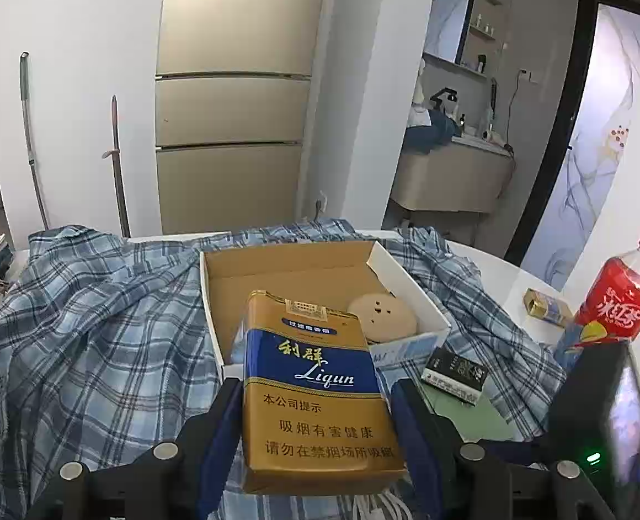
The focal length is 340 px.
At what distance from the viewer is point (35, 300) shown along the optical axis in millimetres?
286

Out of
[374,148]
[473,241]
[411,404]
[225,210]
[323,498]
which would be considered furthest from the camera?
[473,241]

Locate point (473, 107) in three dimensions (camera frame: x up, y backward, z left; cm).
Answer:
(103.5, -192.5, -100.0)

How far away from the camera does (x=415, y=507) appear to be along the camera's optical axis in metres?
0.202

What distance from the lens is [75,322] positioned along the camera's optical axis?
0.942ft

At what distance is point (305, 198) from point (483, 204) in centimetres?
103.9

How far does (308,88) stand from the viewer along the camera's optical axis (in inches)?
42.66

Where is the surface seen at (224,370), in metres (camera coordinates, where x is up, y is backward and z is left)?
(-0.086, -0.252, 0.076)

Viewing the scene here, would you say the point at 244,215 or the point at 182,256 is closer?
the point at 182,256

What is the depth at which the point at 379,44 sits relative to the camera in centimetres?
114.0

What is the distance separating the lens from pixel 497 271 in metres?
0.565

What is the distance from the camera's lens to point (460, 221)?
2.373 meters

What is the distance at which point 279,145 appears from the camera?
3.822 ft

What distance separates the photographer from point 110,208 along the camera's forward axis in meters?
1.470

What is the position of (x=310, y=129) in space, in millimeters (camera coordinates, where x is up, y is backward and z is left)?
(689, -1694, 50)

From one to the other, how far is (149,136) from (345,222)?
125.7 centimetres

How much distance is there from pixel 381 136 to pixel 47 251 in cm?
131.3

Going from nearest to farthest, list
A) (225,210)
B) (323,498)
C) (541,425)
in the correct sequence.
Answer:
(323,498) → (541,425) → (225,210)

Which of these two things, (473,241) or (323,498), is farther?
(473,241)

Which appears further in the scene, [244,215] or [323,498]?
[244,215]

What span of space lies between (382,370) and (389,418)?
224 mm

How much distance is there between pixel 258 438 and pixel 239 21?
1156mm
